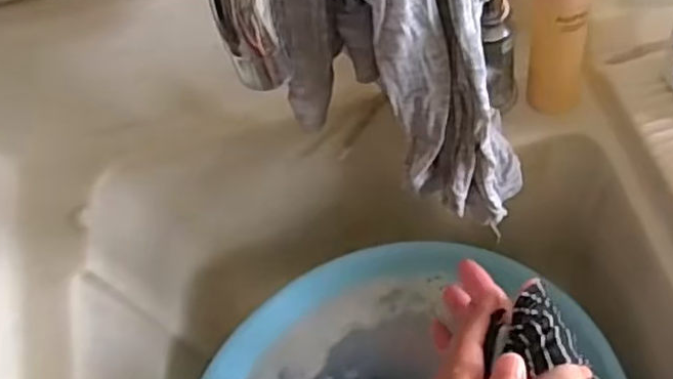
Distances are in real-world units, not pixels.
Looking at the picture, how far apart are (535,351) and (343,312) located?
293mm

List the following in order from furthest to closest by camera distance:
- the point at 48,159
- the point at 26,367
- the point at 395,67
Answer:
the point at 48,159 → the point at 26,367 → the point at 395,67

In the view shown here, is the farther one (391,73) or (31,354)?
(31,354)

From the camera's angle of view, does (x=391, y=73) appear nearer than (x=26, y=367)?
Yes

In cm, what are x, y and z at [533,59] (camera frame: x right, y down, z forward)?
(15.0, -9.9, 53.2)

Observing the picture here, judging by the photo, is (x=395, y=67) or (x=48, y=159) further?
(x=48, y=159)

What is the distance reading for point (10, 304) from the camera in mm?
551

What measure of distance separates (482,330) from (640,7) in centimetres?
31.5

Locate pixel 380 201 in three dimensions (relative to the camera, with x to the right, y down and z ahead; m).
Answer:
(0.046, 0.011, 0.692)

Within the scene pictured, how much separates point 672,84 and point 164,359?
1.522 feet

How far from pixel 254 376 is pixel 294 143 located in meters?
0.195

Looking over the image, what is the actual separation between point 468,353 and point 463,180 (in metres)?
0.101

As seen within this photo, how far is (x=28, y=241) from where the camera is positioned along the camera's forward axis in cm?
57.6

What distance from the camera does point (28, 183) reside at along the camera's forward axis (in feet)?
1.979

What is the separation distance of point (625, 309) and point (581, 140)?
0.479ft

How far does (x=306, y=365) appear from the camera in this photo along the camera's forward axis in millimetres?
613

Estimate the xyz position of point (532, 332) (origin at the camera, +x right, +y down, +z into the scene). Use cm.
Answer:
(10.1, 7.4, 35.7)

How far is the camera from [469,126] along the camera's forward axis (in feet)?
1.249

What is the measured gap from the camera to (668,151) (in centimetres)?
48.2

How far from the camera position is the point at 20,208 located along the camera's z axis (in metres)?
0.592

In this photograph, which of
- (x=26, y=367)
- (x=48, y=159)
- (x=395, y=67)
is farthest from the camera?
(x=48, y=159)

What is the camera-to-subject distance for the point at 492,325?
38.4 cm

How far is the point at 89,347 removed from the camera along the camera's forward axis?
1.814 ft
